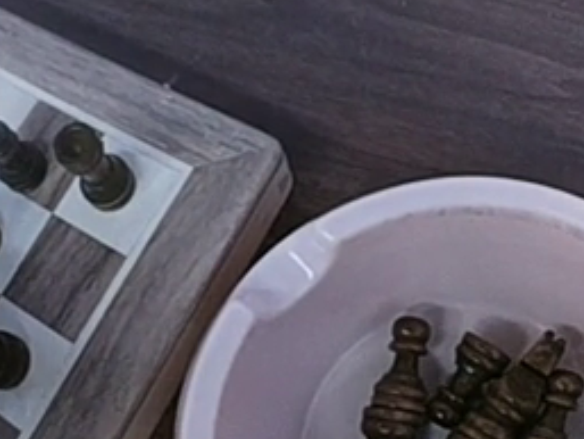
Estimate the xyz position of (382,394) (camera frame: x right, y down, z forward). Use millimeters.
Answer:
(25, 49, 210)

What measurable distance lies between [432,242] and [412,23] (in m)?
0.104

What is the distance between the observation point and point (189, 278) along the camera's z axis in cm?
22.2

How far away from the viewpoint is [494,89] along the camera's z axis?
0.257m

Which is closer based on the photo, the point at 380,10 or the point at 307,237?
the point at 307,237

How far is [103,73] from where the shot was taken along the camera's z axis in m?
0.250

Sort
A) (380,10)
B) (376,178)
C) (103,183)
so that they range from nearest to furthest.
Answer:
(103,183), (376,178), (380,10)

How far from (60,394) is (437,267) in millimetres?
113

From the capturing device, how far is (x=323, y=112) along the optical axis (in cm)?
26.3

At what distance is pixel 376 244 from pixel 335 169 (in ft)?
0.201

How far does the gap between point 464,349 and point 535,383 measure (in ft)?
0.074

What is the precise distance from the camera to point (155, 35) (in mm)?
284

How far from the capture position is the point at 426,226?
7.75 inches

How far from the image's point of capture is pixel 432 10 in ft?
0.892

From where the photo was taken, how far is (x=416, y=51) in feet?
0.876

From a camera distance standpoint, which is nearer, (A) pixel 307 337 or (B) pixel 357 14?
(A) pixel 307 337

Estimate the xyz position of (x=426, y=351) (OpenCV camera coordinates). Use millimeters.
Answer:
(38, 39, 220)

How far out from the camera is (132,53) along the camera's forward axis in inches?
11.11

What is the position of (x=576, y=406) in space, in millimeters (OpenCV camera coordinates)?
(78, 54, 204)

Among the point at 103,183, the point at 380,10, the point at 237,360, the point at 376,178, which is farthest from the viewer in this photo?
the point at 380,10

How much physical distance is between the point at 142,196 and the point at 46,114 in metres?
0.047

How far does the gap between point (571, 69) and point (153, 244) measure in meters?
0.154

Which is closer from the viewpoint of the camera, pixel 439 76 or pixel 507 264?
pixel 507 264
